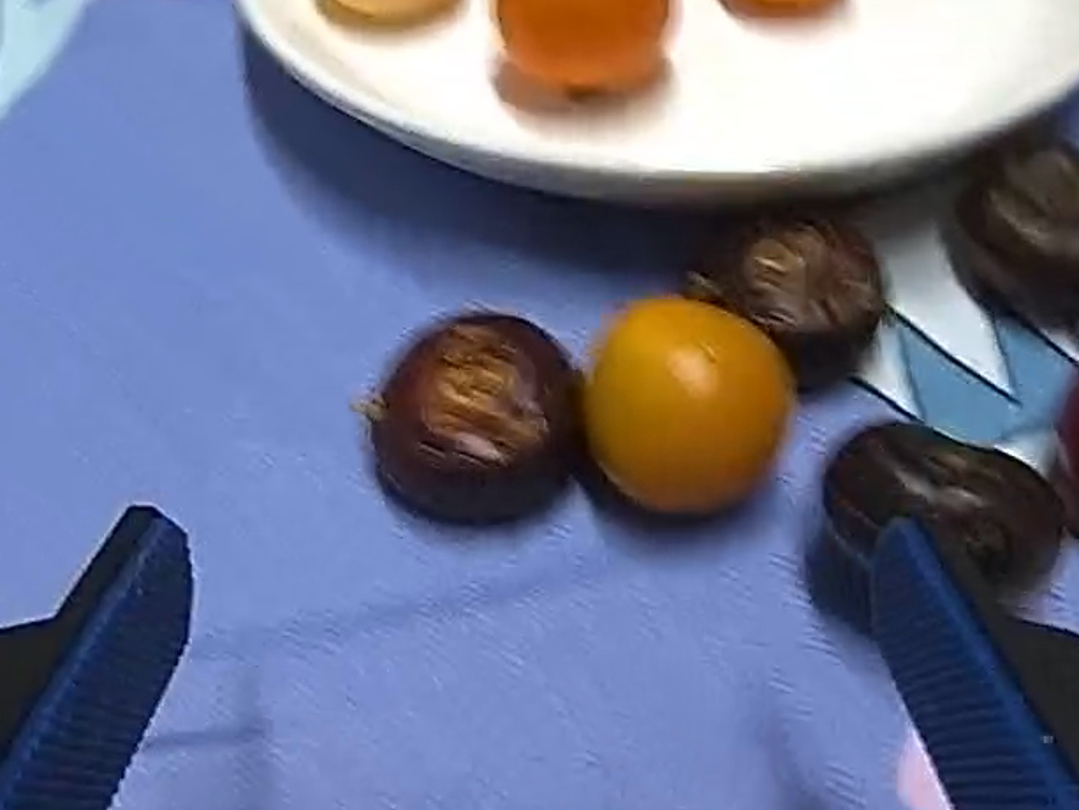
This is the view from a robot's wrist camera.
From the image, the width of the orange fruit at pixel (685, 395) is estimated at 1.4 in.
The orange fruit at pixel (685, 395) is at a depth of 7.0 in.
